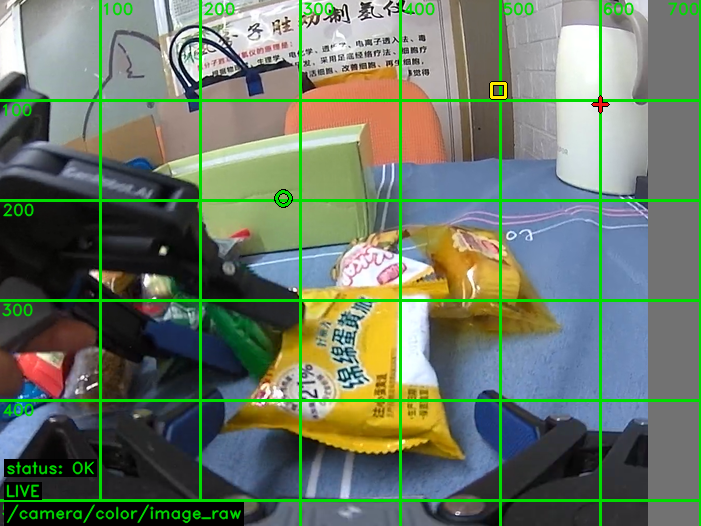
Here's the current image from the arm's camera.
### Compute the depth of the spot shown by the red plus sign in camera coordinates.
The spot shown by the red plus sign sits about 0.350 meters away.

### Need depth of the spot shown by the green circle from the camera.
I'd estimate 0.350 meters.

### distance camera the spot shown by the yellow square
It's roughly 1.077 meters from the lens.

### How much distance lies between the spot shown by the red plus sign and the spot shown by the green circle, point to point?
That's roughly 0.389 meters.

